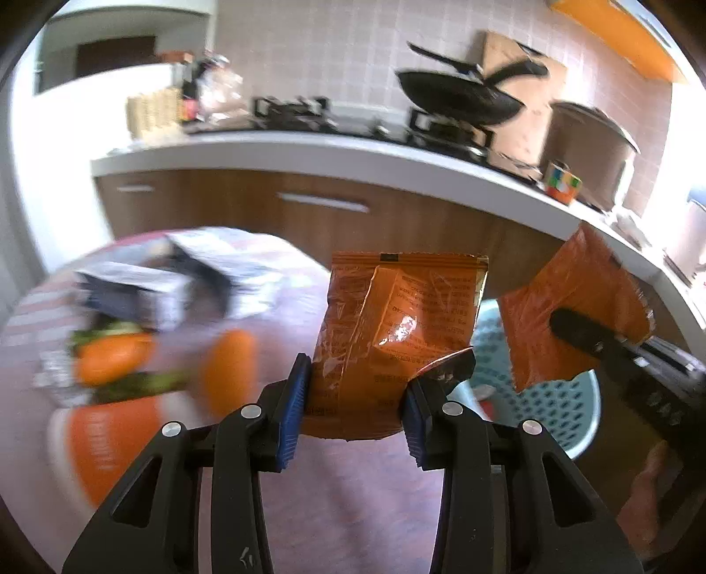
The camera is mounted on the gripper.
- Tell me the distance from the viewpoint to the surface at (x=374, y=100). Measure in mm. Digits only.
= 745
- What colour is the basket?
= Light blue
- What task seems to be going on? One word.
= Sorting
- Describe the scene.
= A black gripper holds a shiny orange packet above a cloth-covered table in a kitchen, with another gripper and an orange wrapper to the right. Boxes and orange items sit on the table, next to a light blue basket. Behind them is a pale counter with a gas stove, pans and wooden cabinets below.
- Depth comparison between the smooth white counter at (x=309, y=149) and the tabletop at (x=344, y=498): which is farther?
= smooth white counter
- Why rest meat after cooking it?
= Resting helps the meat keep its juices when it is cut.
